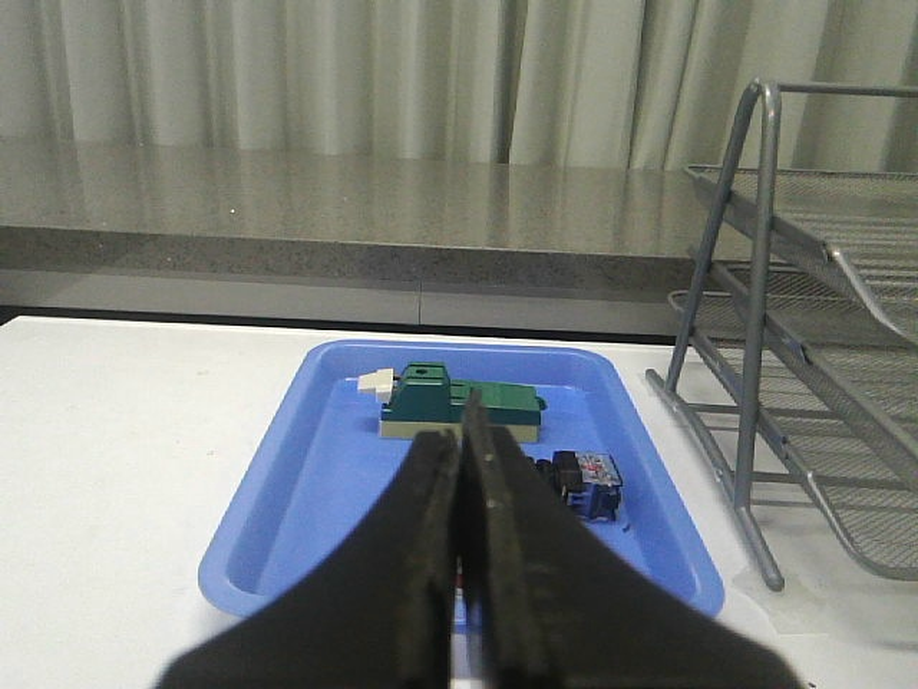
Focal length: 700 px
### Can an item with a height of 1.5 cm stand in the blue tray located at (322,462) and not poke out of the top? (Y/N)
Y

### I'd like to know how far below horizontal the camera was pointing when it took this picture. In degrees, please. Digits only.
23

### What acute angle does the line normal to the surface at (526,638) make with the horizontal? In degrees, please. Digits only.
22

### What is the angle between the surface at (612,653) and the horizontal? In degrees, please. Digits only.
14

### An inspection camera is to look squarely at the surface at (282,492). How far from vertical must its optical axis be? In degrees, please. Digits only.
62

